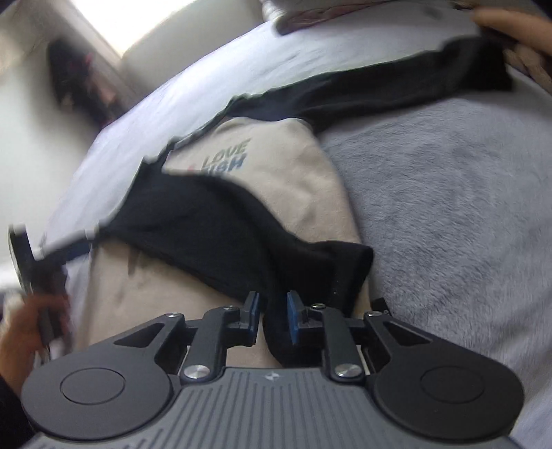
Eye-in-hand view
Along the camera's viewing axis, the surface at (x=82, y=169) is 1.22 meters out.
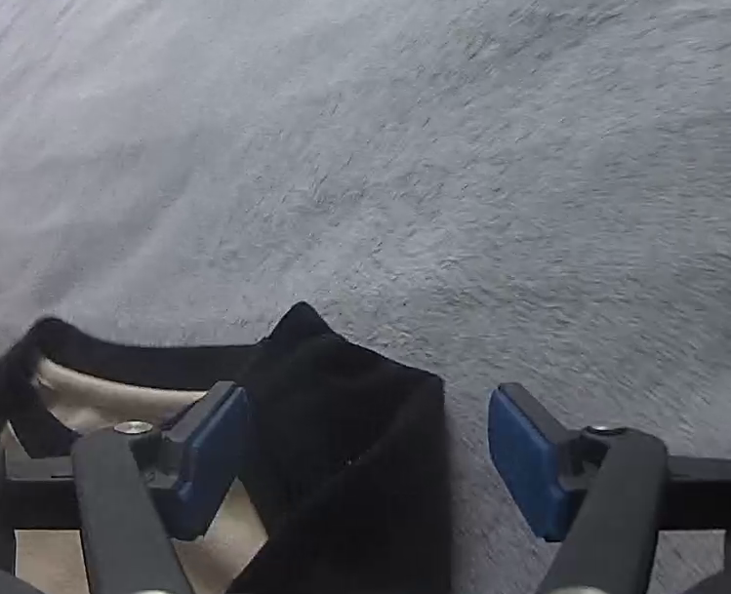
Along the camera's viewing axis, the surface at (x=403, y=219) is 0.25 meters out.
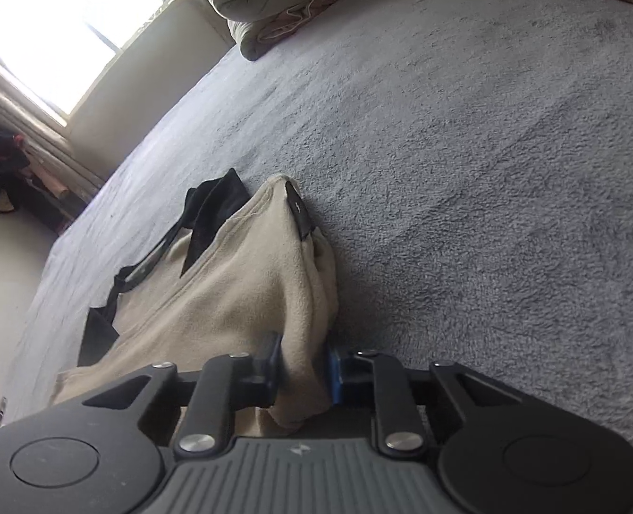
Along the camera's viewing axis, the surface at (x=526, y=285) is 0.11 meters out.
